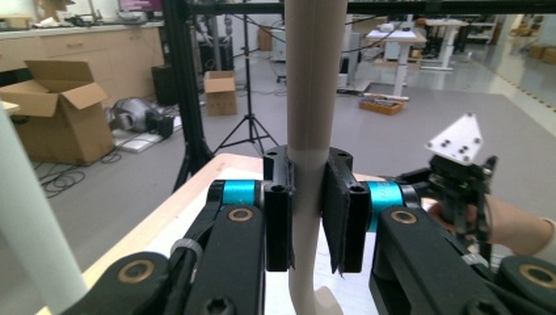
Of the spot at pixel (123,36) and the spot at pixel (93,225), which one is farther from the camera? The spot at pixel (123,36) is the farther one.
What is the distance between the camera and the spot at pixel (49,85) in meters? 1.97 meters.
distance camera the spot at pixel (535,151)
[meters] Around 2.19 meters.
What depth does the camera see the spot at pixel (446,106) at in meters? Estimated at 3.11 meters.
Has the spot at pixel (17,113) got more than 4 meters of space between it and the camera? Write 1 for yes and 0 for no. 0
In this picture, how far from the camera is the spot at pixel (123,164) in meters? Its depth is about 1.97 meters.
